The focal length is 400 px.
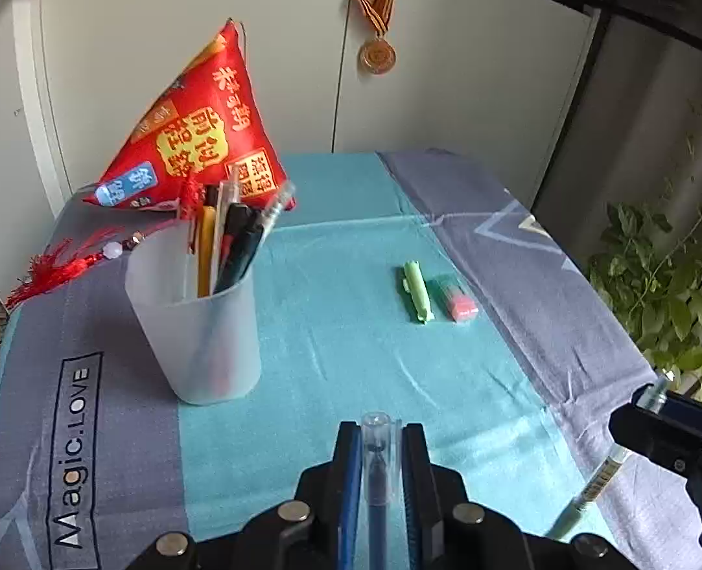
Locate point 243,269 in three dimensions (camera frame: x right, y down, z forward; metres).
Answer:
(-0.052, -0.008, 0.189)

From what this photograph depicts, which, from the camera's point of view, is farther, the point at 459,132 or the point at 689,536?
the point at 459,132

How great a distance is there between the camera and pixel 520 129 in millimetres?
793

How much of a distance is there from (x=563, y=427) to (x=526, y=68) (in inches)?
29.36

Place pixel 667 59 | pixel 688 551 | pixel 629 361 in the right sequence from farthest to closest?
1. pixel 667 59
2. pixel 629 361
3. pixel 688 551

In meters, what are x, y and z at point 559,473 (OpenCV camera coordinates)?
(0.139, 0.124, 0.218)

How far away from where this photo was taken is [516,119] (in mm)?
773

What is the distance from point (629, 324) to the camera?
55.9 cm

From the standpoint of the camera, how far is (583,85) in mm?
746

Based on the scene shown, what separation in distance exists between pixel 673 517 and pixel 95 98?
2.980 ft

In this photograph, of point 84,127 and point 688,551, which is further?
point 84,127

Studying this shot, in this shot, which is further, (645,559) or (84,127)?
(84,127)

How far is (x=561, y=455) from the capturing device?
22.7 cm

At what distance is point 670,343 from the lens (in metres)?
0.558

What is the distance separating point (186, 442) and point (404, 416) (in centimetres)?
14.2

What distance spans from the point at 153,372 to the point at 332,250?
0.190 meters

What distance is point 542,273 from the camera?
0.375 metres

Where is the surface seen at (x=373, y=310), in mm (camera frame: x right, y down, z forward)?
(18, 20, 316)

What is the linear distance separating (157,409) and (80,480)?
75mm

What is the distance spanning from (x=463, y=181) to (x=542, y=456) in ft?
1.233

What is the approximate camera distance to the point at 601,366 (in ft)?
0.955

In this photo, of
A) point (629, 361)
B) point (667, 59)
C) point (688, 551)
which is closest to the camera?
point (688, 551)

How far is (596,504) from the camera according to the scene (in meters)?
0.199
